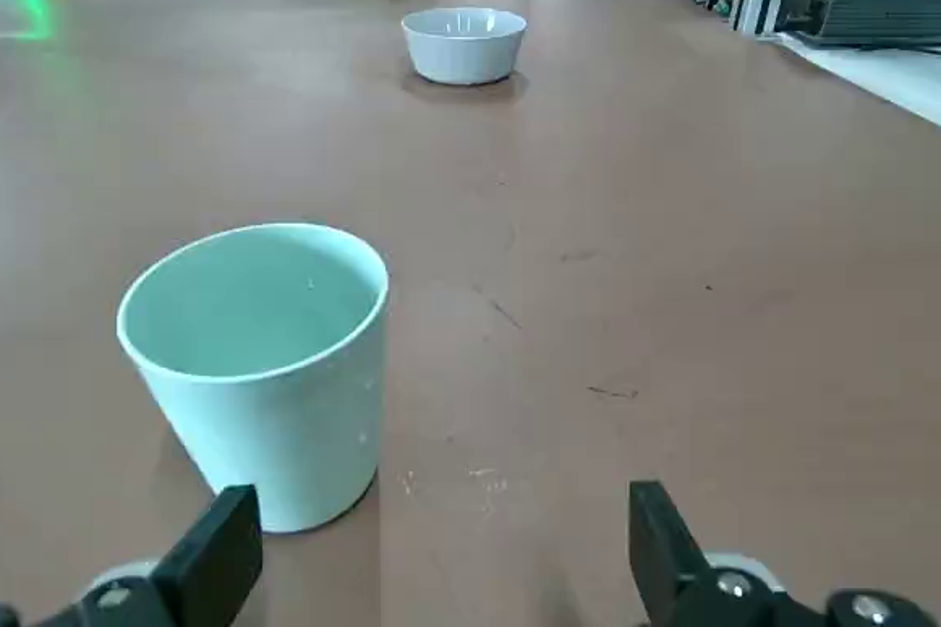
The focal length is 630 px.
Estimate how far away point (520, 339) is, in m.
0.29
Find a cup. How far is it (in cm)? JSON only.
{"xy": [250, 332], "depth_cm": 22.8}
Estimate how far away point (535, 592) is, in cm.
19.4
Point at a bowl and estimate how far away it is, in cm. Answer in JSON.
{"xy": [462, 46], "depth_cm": 55.0}
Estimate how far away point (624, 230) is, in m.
0.38
